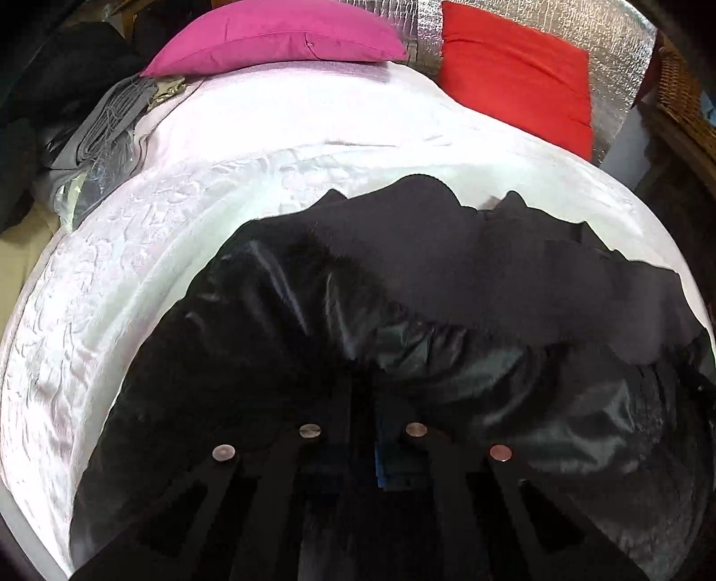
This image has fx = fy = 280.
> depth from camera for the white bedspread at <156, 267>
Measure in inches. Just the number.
6.6
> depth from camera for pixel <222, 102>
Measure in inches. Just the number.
11.0
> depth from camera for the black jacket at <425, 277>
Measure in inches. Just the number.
6.4
